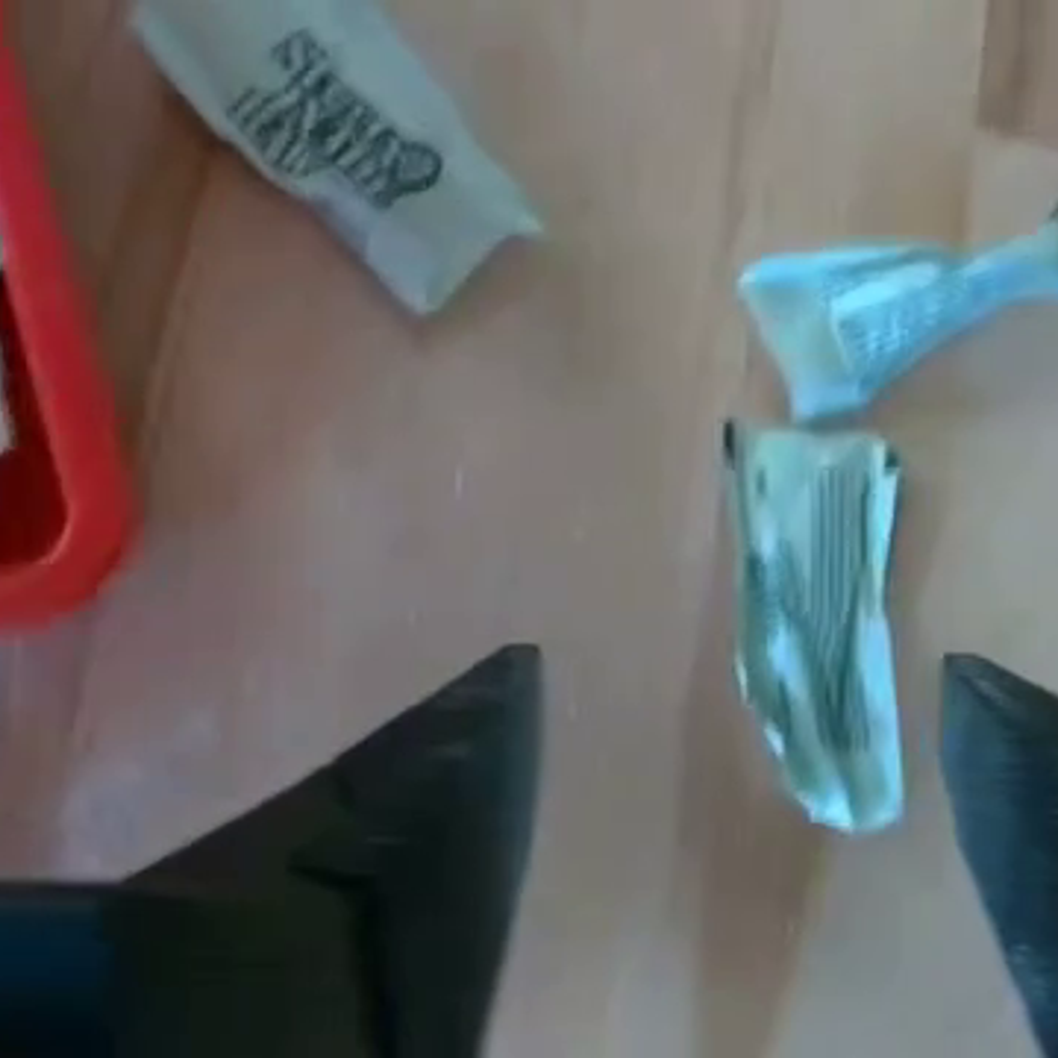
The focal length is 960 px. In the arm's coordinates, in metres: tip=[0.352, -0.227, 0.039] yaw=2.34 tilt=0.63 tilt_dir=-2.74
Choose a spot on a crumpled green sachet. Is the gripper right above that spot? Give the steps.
Crumpled green sachet: pixel (818, 624)
Where the gripper would land: (674, 720)
Offset right in the picture ≈ 0.022 m
Offset up in the picture ≈ 0.015 m
Picture right, in the arm's axes = (cos(yaw), sin(yaw)) = (cos(2.34), sin(2.34)) = (-0.696, 0.718)
Picture up, in the arm's axes = (-sin(yaw), cos(yaw)) = (-0.718, -0.696)
Move = offset right * picture right + offset up * picture up = 0.022 * (-0.696, 0.718) + 0.015 * (-0.718, -0.696) = (-0.026, 0.005) m
Target = tip + move = (0.352, -0.227) + (-0.026, 0.005) = (0.326, -0.222) m
Distance to move = sqrt((-0.026)^2 + 0.005^2) = 0.026 m
Lined up (within 0.02 m)? 0.026 >= 0.02, so no
